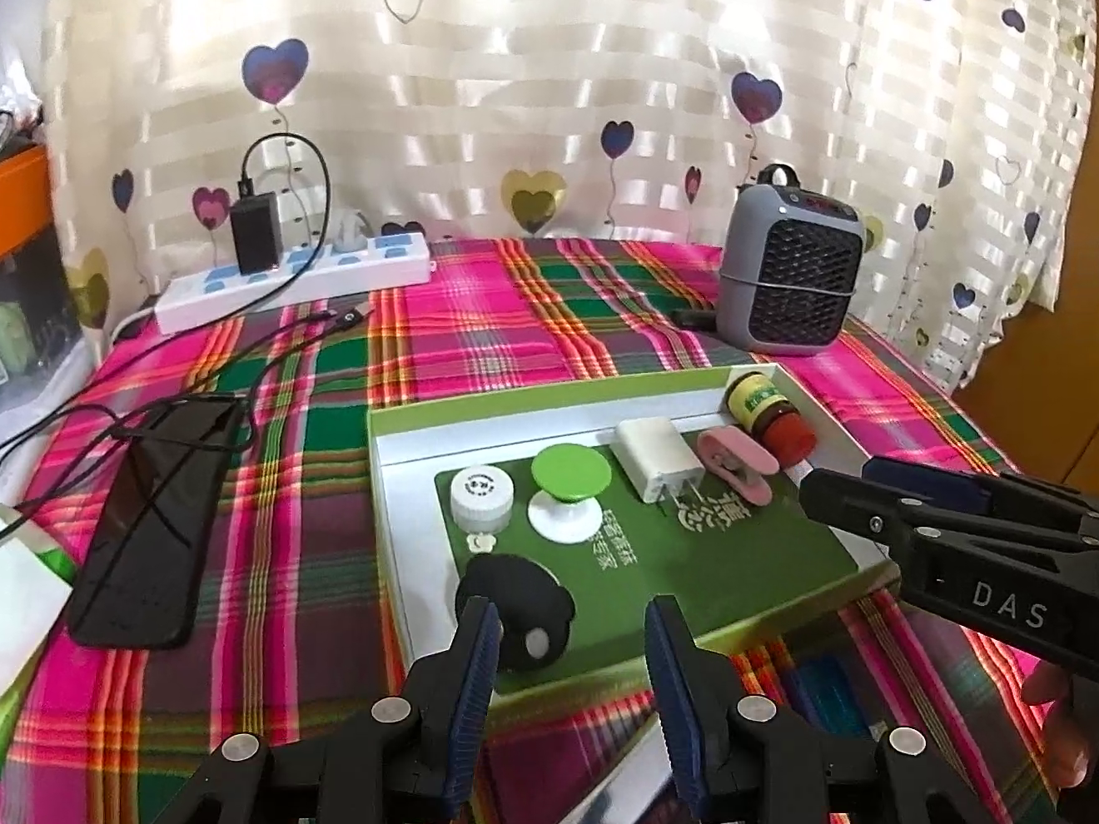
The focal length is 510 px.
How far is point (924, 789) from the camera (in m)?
0.05
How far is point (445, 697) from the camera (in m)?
0.08
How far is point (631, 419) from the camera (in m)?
0.28
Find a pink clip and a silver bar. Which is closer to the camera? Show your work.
Pink clip: at (727, 449), depth ≈ 24.8 cm
Silver bar: at (616, 806), depth ≈ 13.7 cm
Depths: 13.7 < 24.8
Closer to the camera: silver bar
